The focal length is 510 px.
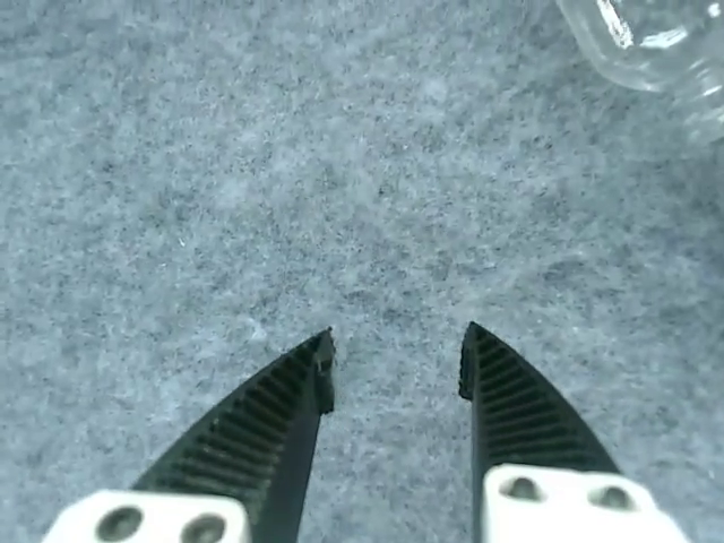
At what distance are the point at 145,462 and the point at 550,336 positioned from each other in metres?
0.12

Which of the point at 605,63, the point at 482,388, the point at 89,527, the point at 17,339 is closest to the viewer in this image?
the point at 89,527

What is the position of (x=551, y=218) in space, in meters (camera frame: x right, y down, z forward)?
(0.050, -0.014, 0.136)

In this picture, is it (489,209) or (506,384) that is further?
(489,209)

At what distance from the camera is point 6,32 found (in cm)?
16.6

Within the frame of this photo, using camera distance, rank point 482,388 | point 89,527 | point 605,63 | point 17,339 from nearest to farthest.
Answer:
point 89,527
point 482,388
point 605,63
point 17,339

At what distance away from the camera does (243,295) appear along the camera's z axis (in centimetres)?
15.1

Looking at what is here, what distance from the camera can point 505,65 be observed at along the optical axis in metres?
0.14

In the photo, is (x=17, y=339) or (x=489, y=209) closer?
(x=489, y=209)

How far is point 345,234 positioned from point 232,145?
0.143 ft

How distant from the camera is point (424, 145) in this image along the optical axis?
0.14m

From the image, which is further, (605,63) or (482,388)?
(605,63)

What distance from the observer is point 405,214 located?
0.468ft

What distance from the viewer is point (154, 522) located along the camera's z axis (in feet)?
0.23

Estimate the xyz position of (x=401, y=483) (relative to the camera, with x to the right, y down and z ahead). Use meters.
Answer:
(0.011, 0.059, 0.144)

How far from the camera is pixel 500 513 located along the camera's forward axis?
0.07 metres

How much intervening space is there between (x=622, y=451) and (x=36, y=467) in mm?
176

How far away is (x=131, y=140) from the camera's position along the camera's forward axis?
0.16m

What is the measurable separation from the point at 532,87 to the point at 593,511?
106mm

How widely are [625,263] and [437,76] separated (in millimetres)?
70

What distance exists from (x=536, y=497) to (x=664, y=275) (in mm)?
83

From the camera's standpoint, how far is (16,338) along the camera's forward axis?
166 mm

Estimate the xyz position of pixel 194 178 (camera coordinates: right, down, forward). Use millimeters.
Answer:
(-51, -28, 154)
